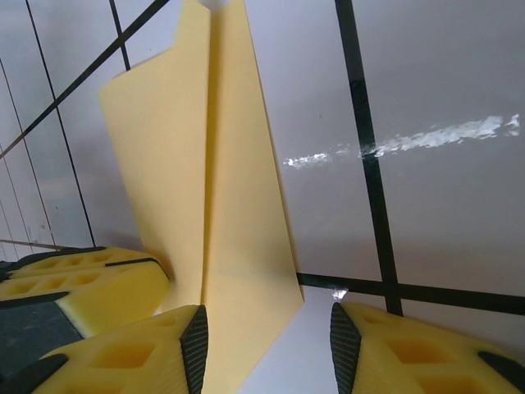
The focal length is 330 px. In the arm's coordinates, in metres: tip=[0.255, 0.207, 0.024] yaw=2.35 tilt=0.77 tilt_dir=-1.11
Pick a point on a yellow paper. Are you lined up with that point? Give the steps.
Yellow paper: at (156, 104)
Spot straight below the gripper: (298, 300)
Offset right in the picture ≈ -0.068 m
Offset up in the picture ≈ 0.063 m
Picture right, in the arm's axes = (cos(yaw), sin(yaw)) = (cos(2.35), sin(2.35)) = (-0.703, 0.711)
Picture up, in the arm's axes = (-sin(yaw), cos(yaw)) = (-0.711, -0.703)
Move = offset right · picture right + offset up · picture up = -0.068 · (-0.703, 0.711) + 0.063 · (-0.711, -0.703) = (0.003, -0.093) m
Goal = tip + move = (0.255, 0.207) + (0.003, -0.093) = (0.258, 0.114) m
Distance to move = √(0.003² + (-0.093)²) = 0.093 m
Lined up (within 0.02 m)? 0.093 ≥ 0.02, so no
